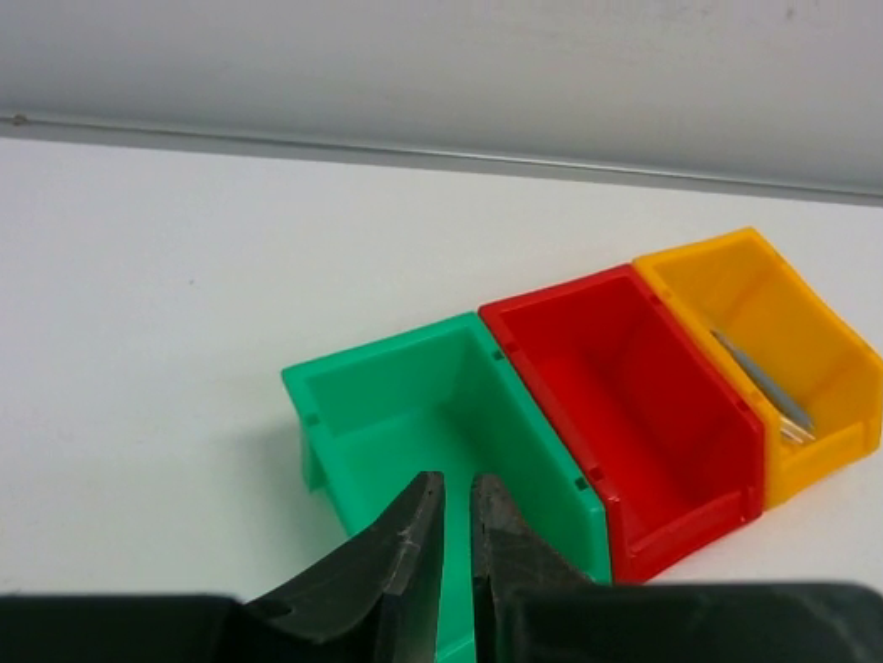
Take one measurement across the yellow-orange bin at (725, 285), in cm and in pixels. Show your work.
True size ≈ 17.9 cm
Edge pixels: (717, 238), (842, 465)
Size in the image = √((842 − 717)² + (465 − 238)²) = 259 px
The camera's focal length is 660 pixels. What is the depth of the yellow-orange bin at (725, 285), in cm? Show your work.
Depth = focal length × true size ÷ size in the image = 660 × 17.9 ÷ 259 = 45.6 cm
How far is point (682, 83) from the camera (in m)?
0.613
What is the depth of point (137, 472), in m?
0.379
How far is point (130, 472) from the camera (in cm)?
37.8
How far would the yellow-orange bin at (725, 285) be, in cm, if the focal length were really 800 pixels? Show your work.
Depth = focal length × true size ÷ size in the image = 800 × 17.9 ÷ 259 = 55.3 cm
